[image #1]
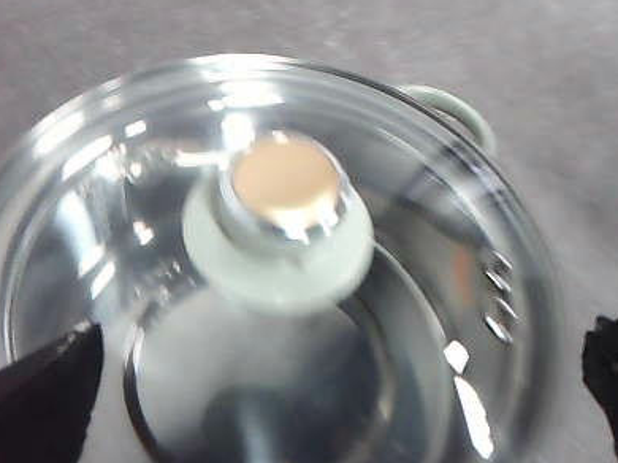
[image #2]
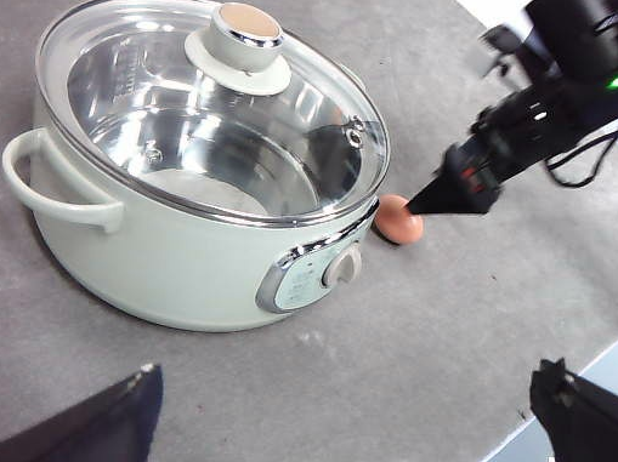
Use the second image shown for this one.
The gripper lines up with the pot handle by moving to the left.
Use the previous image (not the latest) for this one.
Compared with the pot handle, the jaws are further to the left in the image.
